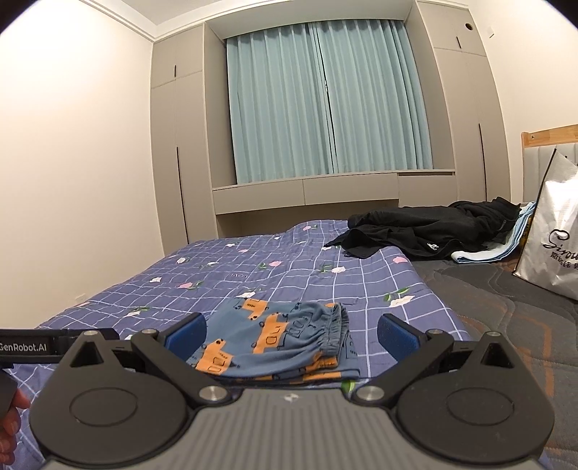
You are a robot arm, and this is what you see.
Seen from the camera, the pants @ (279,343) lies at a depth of 347 millimetres.
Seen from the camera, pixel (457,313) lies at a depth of 455 millimetres.
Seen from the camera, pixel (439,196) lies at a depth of 1717 millimetres.
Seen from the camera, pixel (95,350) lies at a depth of 68 millimetres.
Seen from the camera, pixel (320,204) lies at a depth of 1942 millimetres.
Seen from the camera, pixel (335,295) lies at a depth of 551 millimetres.
